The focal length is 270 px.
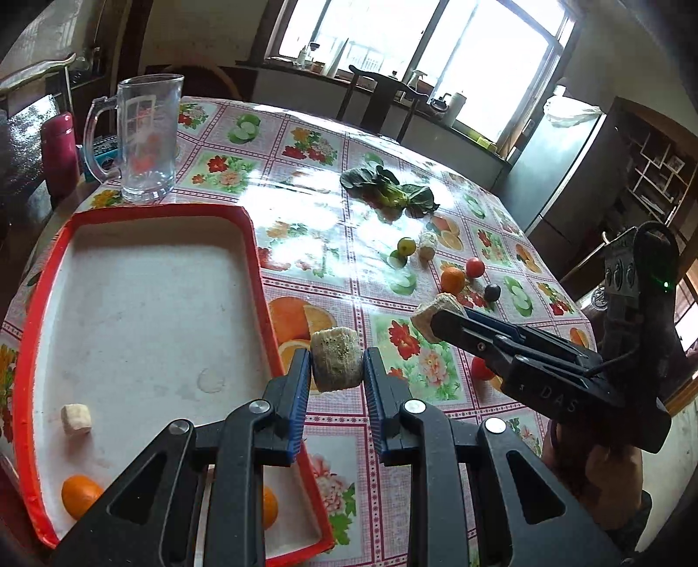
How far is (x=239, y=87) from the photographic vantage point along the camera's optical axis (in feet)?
3.915

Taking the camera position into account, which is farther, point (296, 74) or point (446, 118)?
point (446, 118)

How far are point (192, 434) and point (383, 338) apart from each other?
0.204m

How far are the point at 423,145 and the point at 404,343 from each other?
5.219 ft

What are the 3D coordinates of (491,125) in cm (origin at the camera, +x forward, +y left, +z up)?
(140.6, -109.5, 113.1)

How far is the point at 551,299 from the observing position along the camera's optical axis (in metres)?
0.393

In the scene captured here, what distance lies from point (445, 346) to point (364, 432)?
0.136m

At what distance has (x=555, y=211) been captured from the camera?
1.095 m

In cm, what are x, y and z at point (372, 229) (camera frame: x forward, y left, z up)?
(36.4, -5.1, 7.8)

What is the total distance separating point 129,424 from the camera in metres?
0.122

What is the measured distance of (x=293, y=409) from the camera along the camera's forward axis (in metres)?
0.080

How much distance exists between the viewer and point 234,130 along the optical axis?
15.04 inches

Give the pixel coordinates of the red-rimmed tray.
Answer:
(44, 279)

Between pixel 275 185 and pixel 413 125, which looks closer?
pixel 275 185

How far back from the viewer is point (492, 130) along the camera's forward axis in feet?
4.699

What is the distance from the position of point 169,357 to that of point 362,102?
1.548 metres

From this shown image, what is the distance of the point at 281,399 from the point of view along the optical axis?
8.4 centimetres

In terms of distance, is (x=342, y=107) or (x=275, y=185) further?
(x=342, y=107)
